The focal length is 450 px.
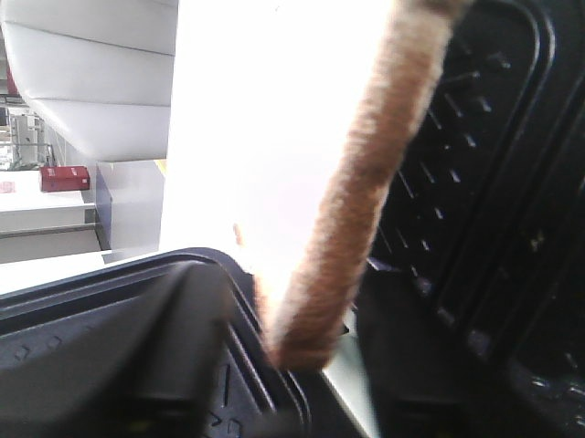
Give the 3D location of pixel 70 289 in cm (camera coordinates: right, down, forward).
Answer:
(-10.1, 4.1, 20.5)

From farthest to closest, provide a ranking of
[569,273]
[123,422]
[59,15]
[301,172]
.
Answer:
[59,15] → [569,273] → [301,172] → [123,422]

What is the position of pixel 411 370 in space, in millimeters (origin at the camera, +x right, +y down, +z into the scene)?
(20, 30, 78)

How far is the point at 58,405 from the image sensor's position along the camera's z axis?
0.205 feet

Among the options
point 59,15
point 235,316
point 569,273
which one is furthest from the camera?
point 59,15

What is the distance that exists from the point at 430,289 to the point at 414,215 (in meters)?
0.026

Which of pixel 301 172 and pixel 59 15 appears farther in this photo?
pixel 59 15

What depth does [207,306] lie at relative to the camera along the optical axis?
0.318 ft

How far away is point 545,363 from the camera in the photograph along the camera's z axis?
122 millimetres

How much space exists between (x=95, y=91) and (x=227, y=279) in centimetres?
105.1

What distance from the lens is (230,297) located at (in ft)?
0.332

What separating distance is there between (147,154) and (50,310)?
909 mm

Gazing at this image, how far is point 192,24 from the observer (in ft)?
1.556

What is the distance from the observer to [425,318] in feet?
0.309

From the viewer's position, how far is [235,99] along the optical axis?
0.394 metres

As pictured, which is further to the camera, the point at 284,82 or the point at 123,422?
the point at 284,82

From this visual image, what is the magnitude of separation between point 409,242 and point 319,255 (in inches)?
3.26

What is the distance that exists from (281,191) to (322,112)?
0.86 inches

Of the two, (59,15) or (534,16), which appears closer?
(534,16)

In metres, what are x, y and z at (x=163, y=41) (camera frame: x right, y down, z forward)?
(-0.307, -0.371, 1.062)

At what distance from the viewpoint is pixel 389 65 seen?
0.244ft

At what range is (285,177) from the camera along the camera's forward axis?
0.102 meters
